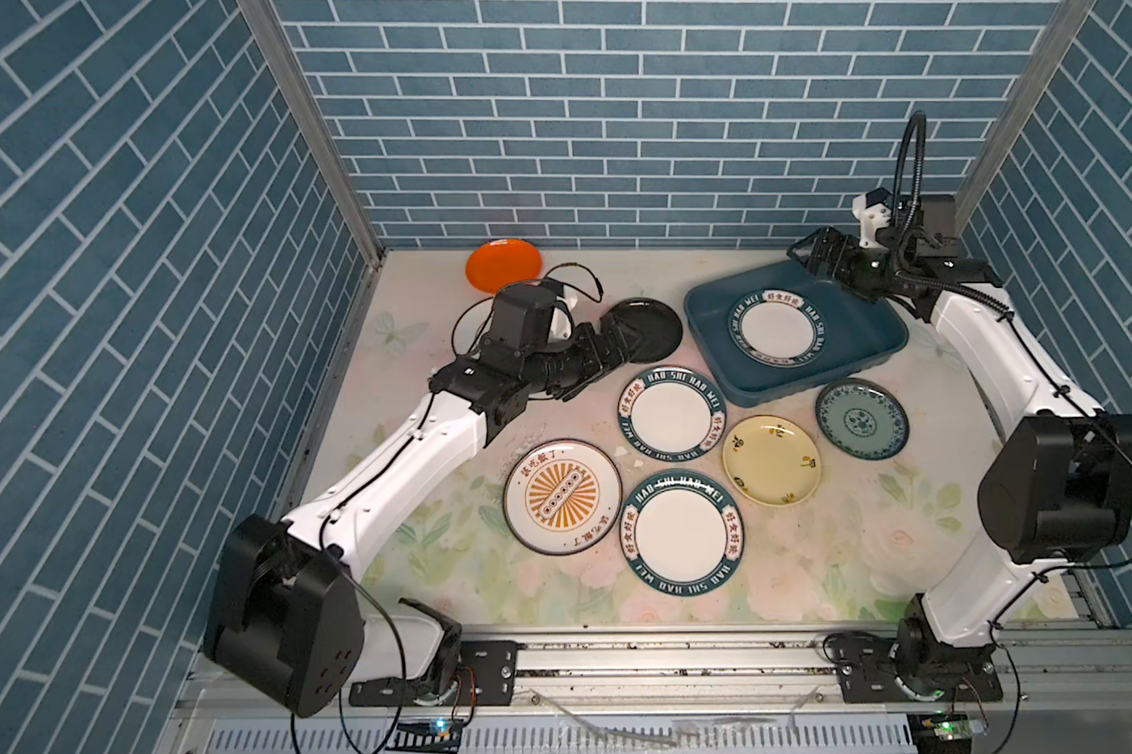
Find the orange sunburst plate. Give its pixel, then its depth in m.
(561, 495), 0.899 m
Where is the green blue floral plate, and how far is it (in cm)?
(863, 418), 99.3 cm
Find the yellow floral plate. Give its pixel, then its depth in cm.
(769, 459), 94.6 cm
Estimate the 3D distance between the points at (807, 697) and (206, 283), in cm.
94.2
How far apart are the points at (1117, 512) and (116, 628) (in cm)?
98.6
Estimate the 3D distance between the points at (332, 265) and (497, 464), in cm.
52.9
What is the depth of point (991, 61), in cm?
97.4
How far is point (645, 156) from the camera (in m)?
1.108
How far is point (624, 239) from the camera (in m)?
1.284
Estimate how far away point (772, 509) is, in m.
0.892
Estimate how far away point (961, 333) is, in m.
0.602
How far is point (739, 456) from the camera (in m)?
0.946
